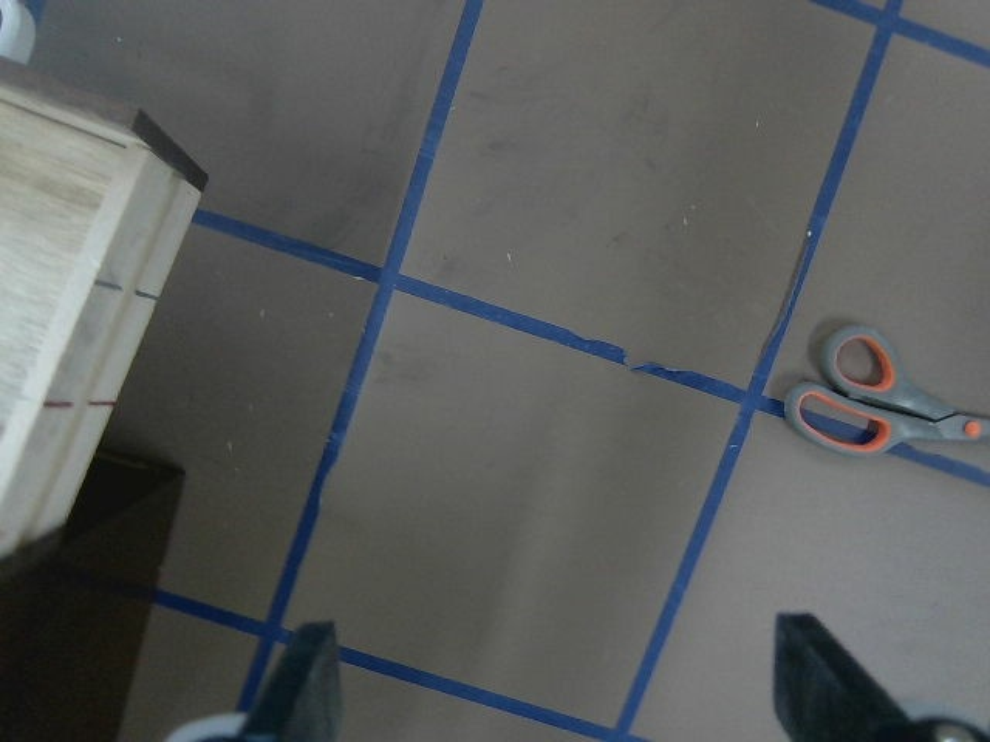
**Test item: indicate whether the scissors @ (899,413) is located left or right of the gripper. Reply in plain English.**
The scissors @ (899,413) lies to the gripper's right.

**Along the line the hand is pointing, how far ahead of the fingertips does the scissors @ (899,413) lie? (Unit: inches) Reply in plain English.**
For the fingertips to be even with the scissors @ (899,413), the arm must advance 11.4 inches.

